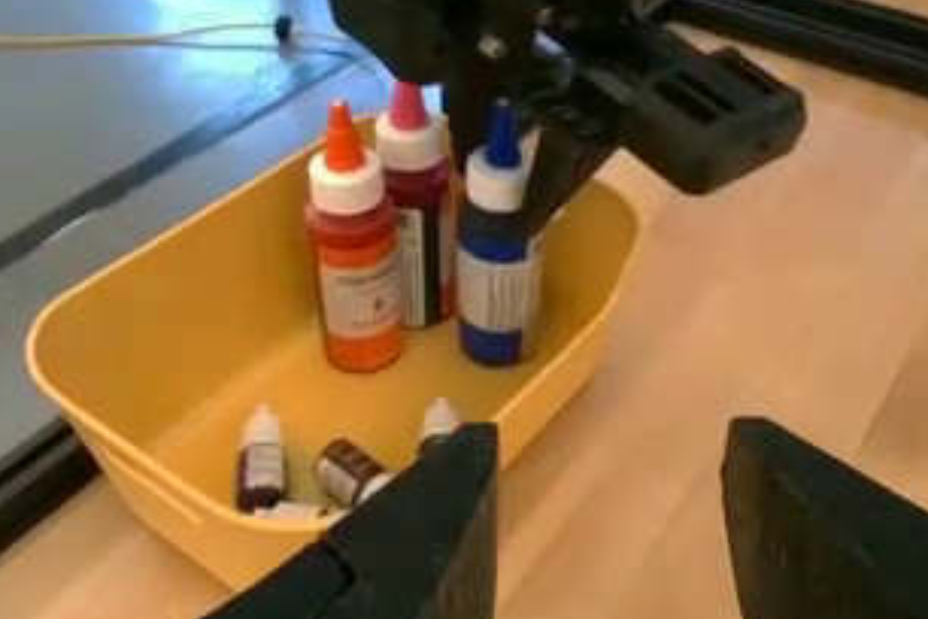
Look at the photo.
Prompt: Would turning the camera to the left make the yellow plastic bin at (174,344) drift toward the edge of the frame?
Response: No.

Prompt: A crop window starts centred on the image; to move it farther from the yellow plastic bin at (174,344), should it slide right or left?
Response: Right.

